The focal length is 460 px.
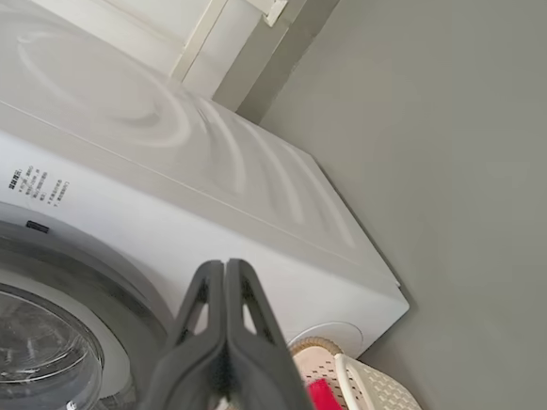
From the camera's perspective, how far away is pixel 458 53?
772 mm

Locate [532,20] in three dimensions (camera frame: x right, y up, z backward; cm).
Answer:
(33.9, 24.4, -67.5)

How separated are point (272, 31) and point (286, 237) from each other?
89.6 centimetres

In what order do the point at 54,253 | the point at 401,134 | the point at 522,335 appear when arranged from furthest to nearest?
the point at 401,134 → the point at 522,335 → the point at 54,253

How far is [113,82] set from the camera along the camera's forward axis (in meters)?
0.672

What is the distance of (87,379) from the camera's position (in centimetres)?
57.3

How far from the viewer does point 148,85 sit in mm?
761

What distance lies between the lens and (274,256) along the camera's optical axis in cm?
51.0

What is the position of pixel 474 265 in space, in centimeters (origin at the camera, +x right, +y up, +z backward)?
(23.9, -7.5, -59.2)

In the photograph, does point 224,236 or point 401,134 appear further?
point 401,134

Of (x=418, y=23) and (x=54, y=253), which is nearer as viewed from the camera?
(x=54, y=253)

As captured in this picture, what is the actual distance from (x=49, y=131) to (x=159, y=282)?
19.1cm

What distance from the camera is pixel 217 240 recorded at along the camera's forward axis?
1.579ft

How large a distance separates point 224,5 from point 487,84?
2.673 feet

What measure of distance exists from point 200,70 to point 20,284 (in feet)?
3.617

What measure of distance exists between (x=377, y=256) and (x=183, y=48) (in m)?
0.934

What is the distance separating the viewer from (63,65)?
0.597 metres

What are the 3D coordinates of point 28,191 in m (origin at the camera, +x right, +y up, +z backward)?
(-0.224, 0.013, -0.401)

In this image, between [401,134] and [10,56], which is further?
[401,134]

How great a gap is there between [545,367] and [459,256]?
170 millimetres

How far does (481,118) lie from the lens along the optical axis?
67.8 cm

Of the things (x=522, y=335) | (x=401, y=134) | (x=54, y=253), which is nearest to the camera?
(x=54, y=253)

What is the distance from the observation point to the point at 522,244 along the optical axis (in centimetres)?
55.2
